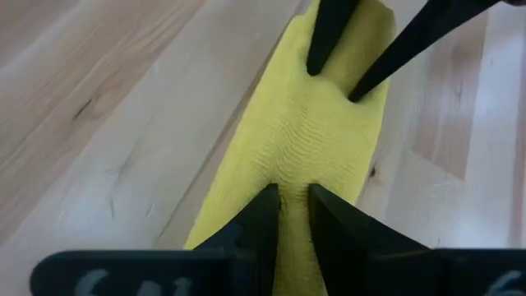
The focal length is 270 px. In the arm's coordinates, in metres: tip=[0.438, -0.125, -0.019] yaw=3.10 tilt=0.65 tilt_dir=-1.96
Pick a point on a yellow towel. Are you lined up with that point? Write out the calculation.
Yellow towel: pixel (304, 143)
Where the gripper would land if lowered vertically: (289, 197)
Error right in the image ≈ 0.001 m
Error up in the image ≈ 0.019 m
Image right, in the arm's axes = (cos(yaw), sin(yaw)) = (cos(3.10), sin(3.10)) = (-0.999, 0.042)
Image up, in the arm's axes = (-sin(yaw), cos(yaw)) = (-0.042, -0.999)
Move = error right × image right + error up × image up = 0.001 × (-0.999, 0.042) + 0.019 × (-0.042, -0.999) = (-0.002, -0.019) m
New position = tip + move = (0.438, -0.125) + (-0.002, -0.019) = (0.436, -0.144) m
Distance to move = √((-0.002)² + (-0.019)²) = 0.019 m
Lined up (within 0.02 m)? 0.019 < 0.02, so yes
